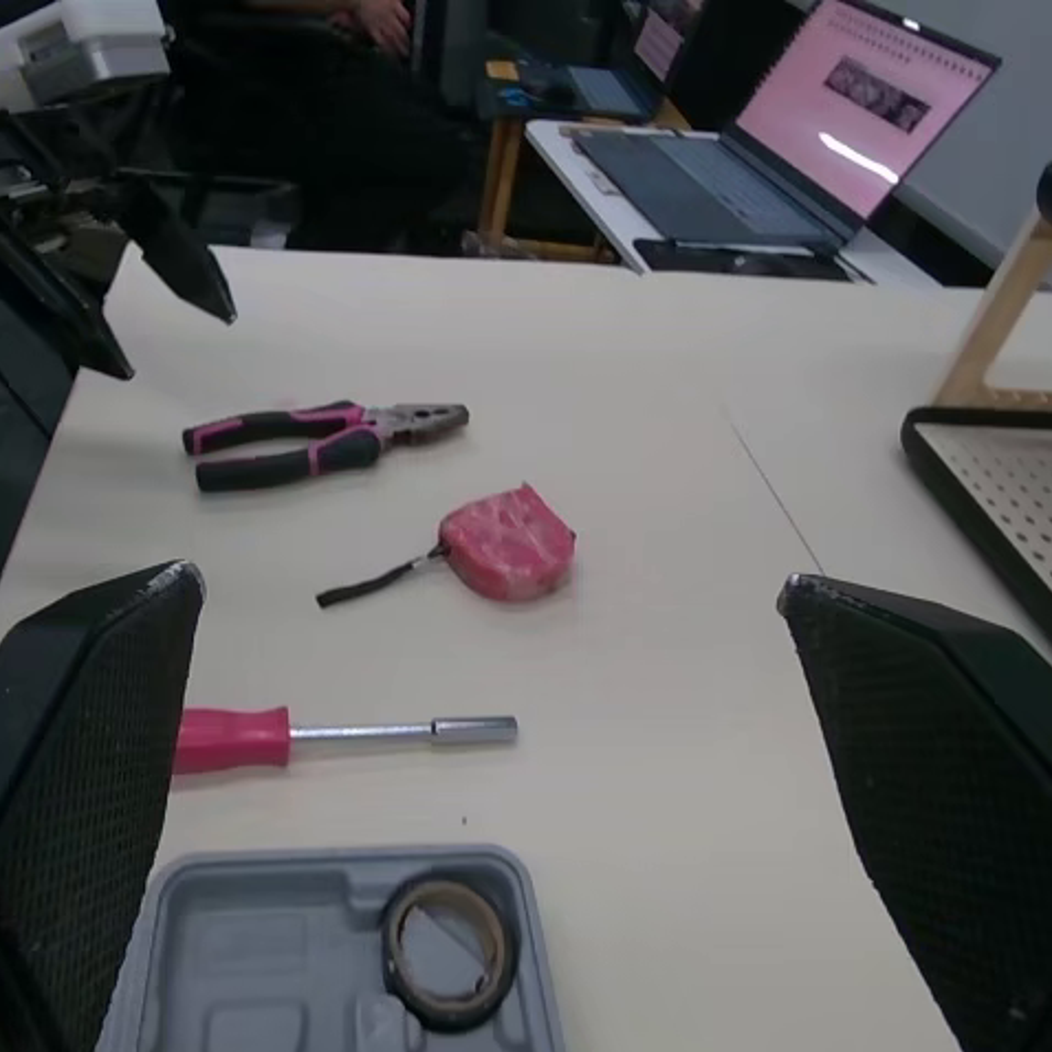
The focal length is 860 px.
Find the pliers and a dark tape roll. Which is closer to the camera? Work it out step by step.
Pliers: at (351, 430), depth ≈ 45.4 cm
Dark tape roll: at (443, 1013), depth ≈ 24.7 cm
Depths: 24.7 < 45.4
Answer: dark tape roll
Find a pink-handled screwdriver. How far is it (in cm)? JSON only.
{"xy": [214, 738], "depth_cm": 30.7}
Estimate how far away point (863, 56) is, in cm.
104.8
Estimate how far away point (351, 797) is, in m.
0.31
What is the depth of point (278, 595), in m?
0.38
